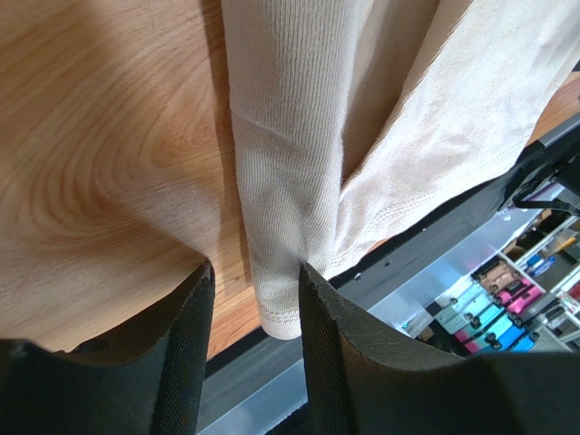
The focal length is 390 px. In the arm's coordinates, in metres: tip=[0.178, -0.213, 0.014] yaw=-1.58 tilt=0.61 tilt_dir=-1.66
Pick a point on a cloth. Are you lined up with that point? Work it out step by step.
Cloth: pixel (470, 59)
Spot straight below the gripper: (255, 271)
Offset right in the picture ~ 0.095 m
Offset up in the picture ~ 0.055 m
Picture right, in the arm's axes = (cos(yaw), sin(yaw)) = (cos(-1.58), sin(-1.58)) = (-0.009, -1.000)
Picture up, in the arm's axes = (-sin(yaw), cos(yaw)) = (1.000, -0.009)
Move = offset right * picture right + offset up * picture up = 0.095 * (-0.009, -1.000) + 0.055 * (1.000, -0.009) = (0.054, -0.095) m
Goal = tip + move = (0.178, -0.213) + (0.054, -0.095) = (0.232, -0.308) m
Distance to move = sqrt(0.054**2 + (-0.095)**2) = 0.109 m
Lined up (within 0.02 m)? 0.109 >= 0.02, so no
